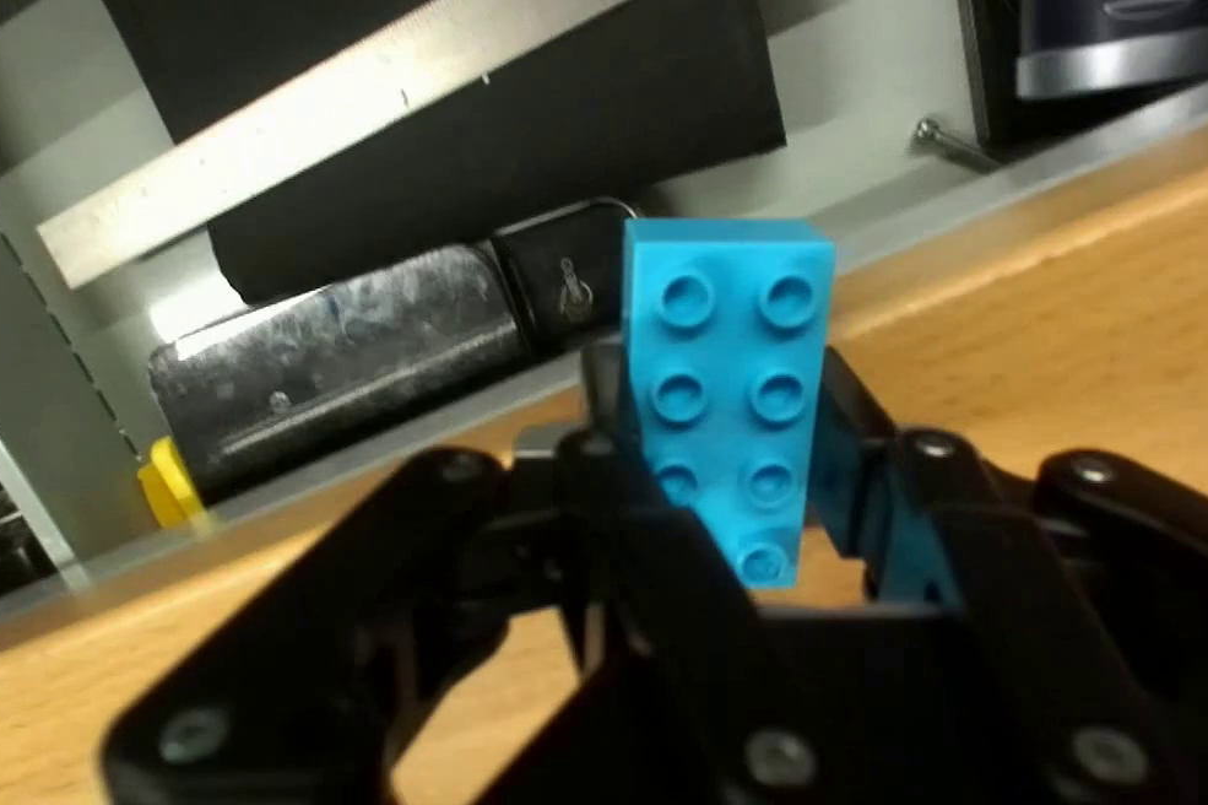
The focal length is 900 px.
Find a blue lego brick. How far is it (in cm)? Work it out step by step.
Pixel: (727, 281)
Endpoints: (635, 400), (815, 405)
Size in pixels = √((815 − 635)² + (405 − 400)²) = 180 px
Actual size ≈ 2.9 cm
Distance = focal length × actual size / size in pixels = 900 × 2.9 / 180 = 14.5 cm
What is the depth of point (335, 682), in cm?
8.4
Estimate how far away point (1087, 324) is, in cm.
15.0
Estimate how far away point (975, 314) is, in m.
0.153
